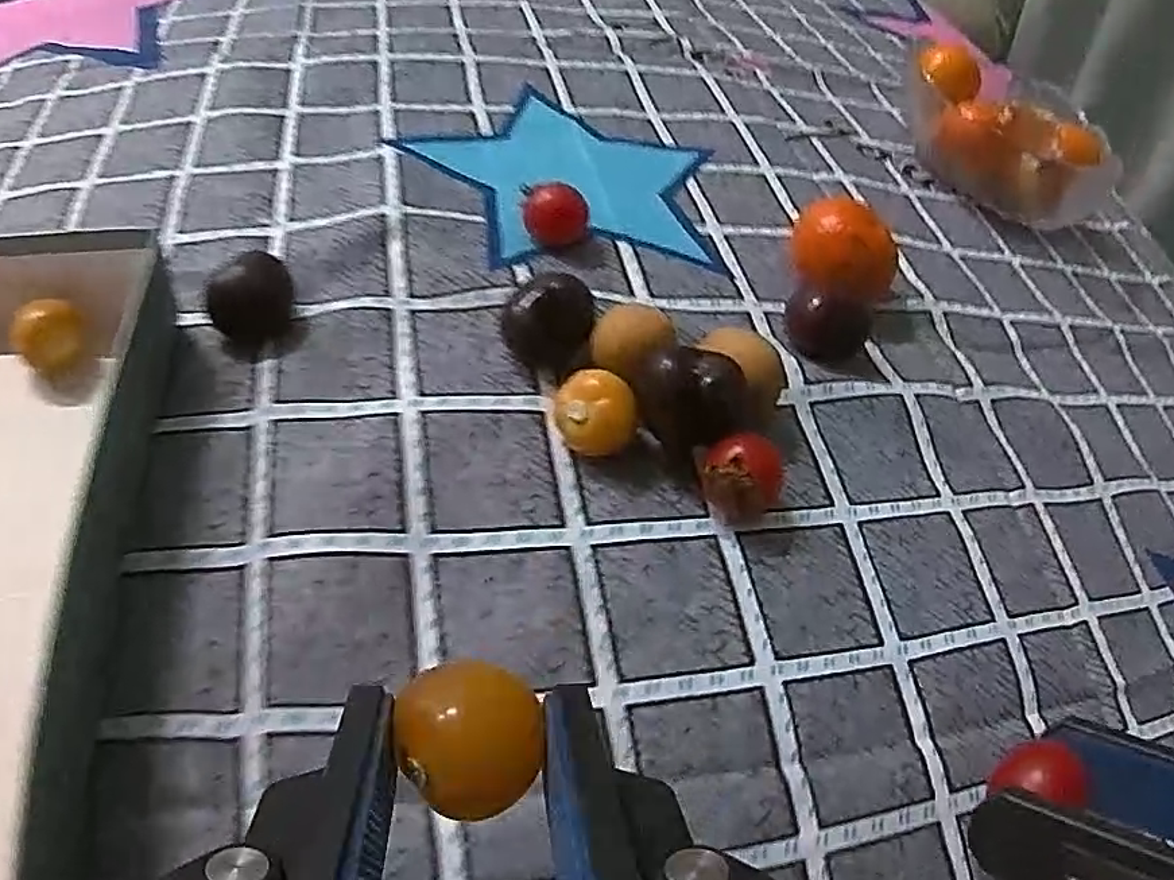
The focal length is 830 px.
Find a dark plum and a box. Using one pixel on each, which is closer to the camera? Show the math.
Dark plum: pixel (250, 294), depth ≈ 22.2 cm
Box: pixel (112, 520), depth ≈ 17.5 cm
Depths: 17.5 < 22.2
Closer: box
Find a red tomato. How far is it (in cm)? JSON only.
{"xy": [553, 213], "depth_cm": 26.0}
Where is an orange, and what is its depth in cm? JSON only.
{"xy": [843, 247], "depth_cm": 24.6}
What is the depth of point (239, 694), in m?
0.172
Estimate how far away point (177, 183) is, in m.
0.279
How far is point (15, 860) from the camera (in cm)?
11.3
